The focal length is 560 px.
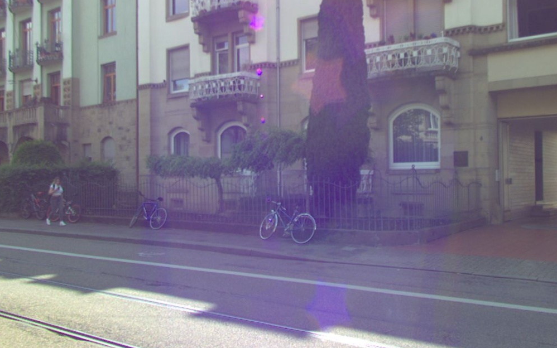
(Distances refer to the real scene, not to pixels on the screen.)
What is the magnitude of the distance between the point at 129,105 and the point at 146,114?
5.19ft

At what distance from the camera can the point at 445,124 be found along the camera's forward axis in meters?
17.1

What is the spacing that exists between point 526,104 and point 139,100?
16.8 meters

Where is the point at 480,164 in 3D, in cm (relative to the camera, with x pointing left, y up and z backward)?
(-596, 28, -1666)

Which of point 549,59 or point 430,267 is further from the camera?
point 549,59

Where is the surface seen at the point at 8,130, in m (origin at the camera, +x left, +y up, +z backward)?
(14.67, 2.28, -29.73)

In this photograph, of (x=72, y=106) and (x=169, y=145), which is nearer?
(x=169, y=145)

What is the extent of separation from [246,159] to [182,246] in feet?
11.0

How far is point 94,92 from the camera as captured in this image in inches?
1121

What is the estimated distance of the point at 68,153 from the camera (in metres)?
29.0

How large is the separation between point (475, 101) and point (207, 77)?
10000mm

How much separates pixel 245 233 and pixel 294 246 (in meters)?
2.18

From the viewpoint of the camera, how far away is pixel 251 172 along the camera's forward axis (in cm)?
1824

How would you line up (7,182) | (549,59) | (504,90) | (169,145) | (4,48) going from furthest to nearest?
(4,48) > (169,145) > (7,182) > (504,90) > (549,59)

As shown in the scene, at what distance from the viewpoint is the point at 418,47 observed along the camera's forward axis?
1664cm

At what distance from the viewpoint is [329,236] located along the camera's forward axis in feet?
42.4

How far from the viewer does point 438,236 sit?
13331 millimetres

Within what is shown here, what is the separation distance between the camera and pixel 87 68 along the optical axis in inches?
1137

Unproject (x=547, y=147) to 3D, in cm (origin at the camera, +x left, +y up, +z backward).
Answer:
(-1093, 106, -2300)

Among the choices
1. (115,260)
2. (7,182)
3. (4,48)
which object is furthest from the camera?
(4,48)

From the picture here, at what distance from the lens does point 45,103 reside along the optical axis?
27.9m

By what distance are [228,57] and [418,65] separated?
869cm

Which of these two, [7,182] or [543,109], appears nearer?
[543,109]
